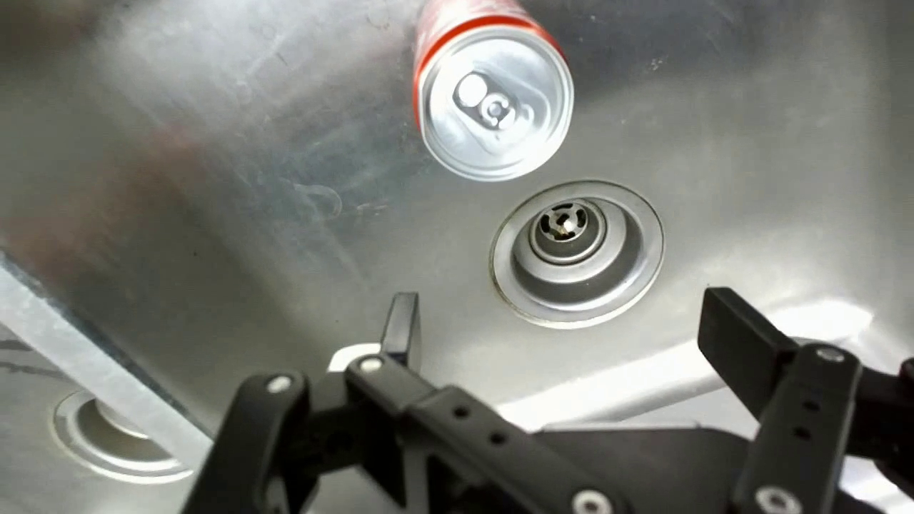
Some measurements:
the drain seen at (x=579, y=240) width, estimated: 4.3 inches
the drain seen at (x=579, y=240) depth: 13.0 inches
